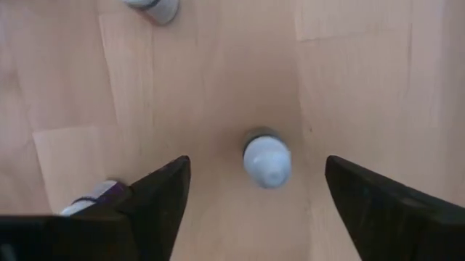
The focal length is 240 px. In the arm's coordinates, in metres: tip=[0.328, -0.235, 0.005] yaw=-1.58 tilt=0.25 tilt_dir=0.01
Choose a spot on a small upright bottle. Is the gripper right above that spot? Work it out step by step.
Small upright bottle: pixel (267, 159)
Where the gripper would land: (255, 170)
Error right in the image ~ 0.002 m
Error up in the image ~ 0.011 m
Image right, in the arm's axes = (cos(yaw), sin(yaw)) = (cos(-1.58), sin(-1.58)) = (-0.009, -1.000)
Image up, in the arm's axes = (-sin(yaw), cos(yaw)) = (1.000, -0.009)
Move = error right * image right + error up * image up = 0.002 * (-0.009, -1.000) + 0.011 * (1.000, -0.009) = (0.011, -0.002) m
Goal = tip + move = (0.328, -0.235) + (0.011, -0.002) = (0.339, -0.237) m
Length of the move = sqrt(0.011**2 + (-0.002)**2) = 0.011 m
Lined up (within 0.02 m)? 0.011 < 0.02, so yes
